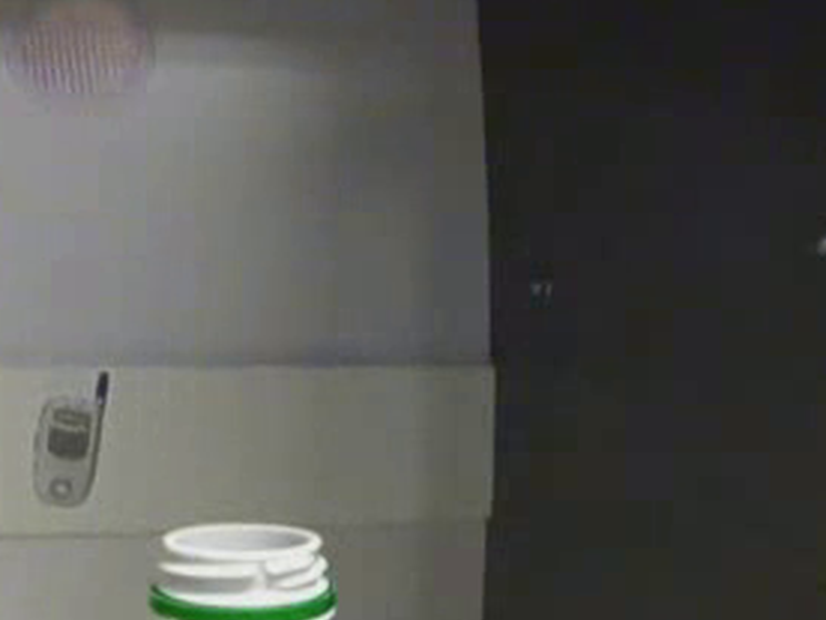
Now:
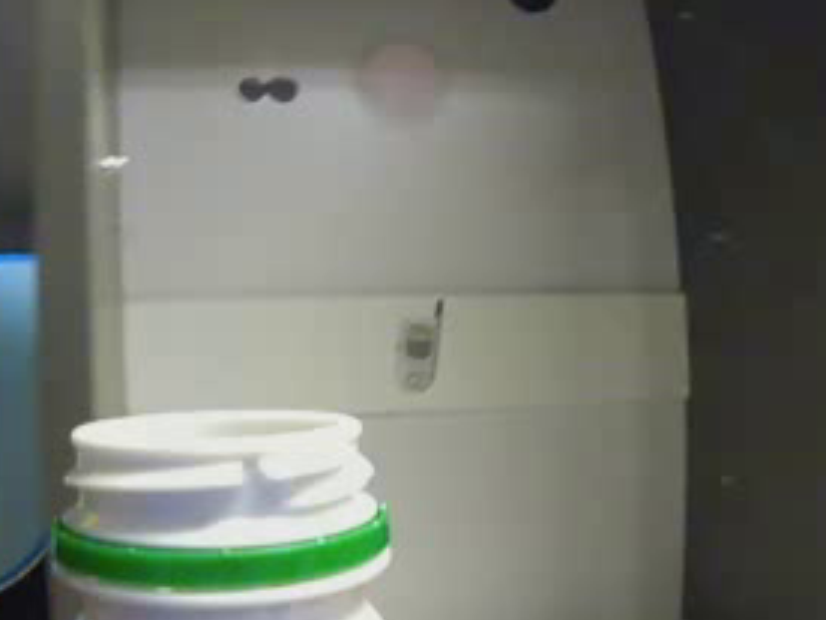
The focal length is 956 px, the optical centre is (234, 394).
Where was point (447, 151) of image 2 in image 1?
[148, 153]
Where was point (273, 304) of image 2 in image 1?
out of view
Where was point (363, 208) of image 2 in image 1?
[16, 235]
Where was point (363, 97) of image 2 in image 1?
[24, 74]
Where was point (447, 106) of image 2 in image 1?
[150, 87]
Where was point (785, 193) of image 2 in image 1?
[648, 224]
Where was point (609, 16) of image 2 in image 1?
out of view
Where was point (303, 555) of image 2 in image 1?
moved
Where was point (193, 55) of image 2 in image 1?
out of view
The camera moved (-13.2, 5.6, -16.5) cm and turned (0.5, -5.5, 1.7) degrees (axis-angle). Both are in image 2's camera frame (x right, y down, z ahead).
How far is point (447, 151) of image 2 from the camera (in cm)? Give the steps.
Match in image 1: (148, 153)
Lens distortion: too large to triangulate
Estimated depth ≈ 54.1 cm
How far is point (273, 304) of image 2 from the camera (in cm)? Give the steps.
Match in image 1: out of view, so can't triangulate
Estimated depth ≈ 52.2 cm
